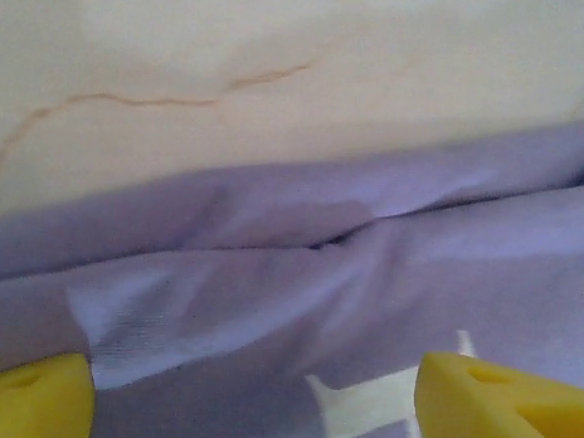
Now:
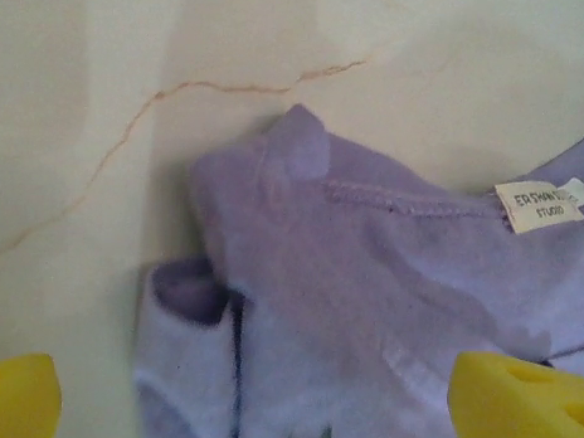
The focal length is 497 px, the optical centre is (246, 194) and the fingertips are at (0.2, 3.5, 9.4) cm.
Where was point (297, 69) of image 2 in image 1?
[226, 76]
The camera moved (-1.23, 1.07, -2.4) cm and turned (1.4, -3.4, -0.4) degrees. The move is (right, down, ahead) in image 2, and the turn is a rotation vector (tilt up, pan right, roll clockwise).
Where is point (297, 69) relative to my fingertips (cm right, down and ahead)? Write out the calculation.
Same point in image 1: (226, 76)
Lens distortion: small
Without the rotation = (226, 76) rotated by (-1.4, 3.4, 0.4) degrees = (256, 89)
Parallax in x = 256 − 297 = -41 px
Pixels from centre = 256 − 246 = 10 px
Depth = (focal length × move right − pixels from centre × move ahead) / parallax = (497 × (-1.23) − 10 × (-2.4)) / (-41) = (-611.31 − (-24)) / (-41) = -587.31 / (-41) = 14.3 cm
Right of the camera = (x − centre x) × depth / focal length = (297 − 246) × 14.3 / 497 = 1.5 cm
Down from the camera = (y − centre y) × depth / focal length = (69 − 194) × 14.3 / 497 = -3.6 cm
Offset = (right, down, depth) − fingertips = (1.5, -3.6, 14.3) − (0.2, 3.5, 9.4) = (1.3, -7.1, 4.9) cm
If I closed now, would that point be between the fingertips? no
